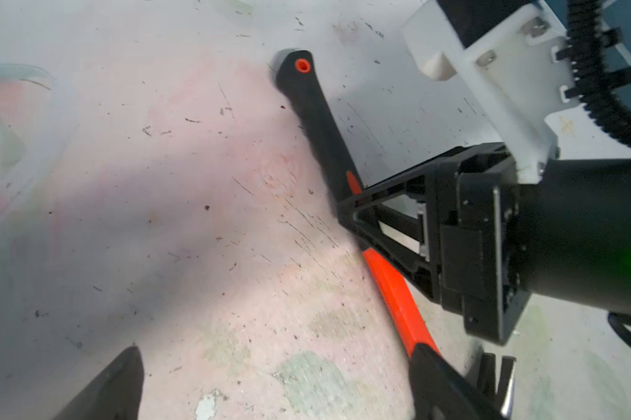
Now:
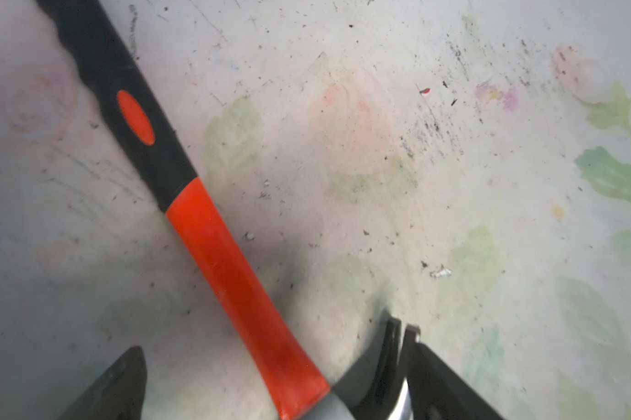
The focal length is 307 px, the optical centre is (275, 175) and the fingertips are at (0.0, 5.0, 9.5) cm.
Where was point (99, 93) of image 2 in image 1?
[325, 174]
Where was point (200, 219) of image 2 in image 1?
[381, 266]
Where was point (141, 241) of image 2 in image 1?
[336, 274]
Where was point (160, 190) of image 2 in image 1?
[360, 242]
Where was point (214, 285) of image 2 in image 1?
[390, 310]
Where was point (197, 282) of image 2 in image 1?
[369, 308]
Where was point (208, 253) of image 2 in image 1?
[389, 288]
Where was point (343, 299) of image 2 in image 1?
[455, 338]
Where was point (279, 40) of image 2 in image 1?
[415, 158]
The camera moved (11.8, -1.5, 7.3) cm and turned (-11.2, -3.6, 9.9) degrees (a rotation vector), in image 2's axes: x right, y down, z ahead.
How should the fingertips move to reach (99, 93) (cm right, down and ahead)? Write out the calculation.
In image 1: (325, 174)
Lens distortion: small
Without the rotation = (325, 174) rotated by (11.2, 3.6, -9.9) degrees = (340, 102)
Disparity in x = 340 − 99 = 241 px
Pixels from centre = 340 − 275 = 65 px
Depth = (focal length × move right − pixels from centre × move ahead) / disparity = (307 × 11.8 − 65 × 7.3) / 241 = (3622.6 − 474.5) / 241 = 3148.1 / 241 = 13.1 cm
Right of the camera ≈ -7.5 cm
Down from the camera ≈ -3.3 cm
From the fingertips = (right, down, depth) − fingertips = (-7.5, -3.3, 13.1) − (0.0, 5.0, 9.5) = (-7.5, -8.3, 3.6) cm
Between the fingers? no
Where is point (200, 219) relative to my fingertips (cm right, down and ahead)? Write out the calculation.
In image 1: (381, 266)
Lens distortion: small
Without the rotation = (381, 266) rotated by (11.2, 3.6, -9.9) degrees = (408, 184)
Disparity in x = 408 − 200 = 208 px
Pixels from centre = 408 − 275 = 133 px
Depth = (focal length × move right − pixels from centre × move ahead) / disparity = (307 × 11.8 − 133 × 7.3) / 208 = (3622.6 − 970.9) / 208 = 2651.7 / 208 = 12.7 cm
Right of the camera = (x − centre x) × depth / focal length = (200 − 275) × 12.7 / 307 = -3.1 cm
Down from the camera = (y − centre y) × depth / focal length = (219 − 175) × 12.7 / 307 = 1.8 cm
From the fingertips = (right, down, depth) − fingertips = (-3.1, 1.8, 12.7) − (0.0, 5.0, 9.5) = (-3.1, -3.2, 3.2) cm
Between the fingers? no
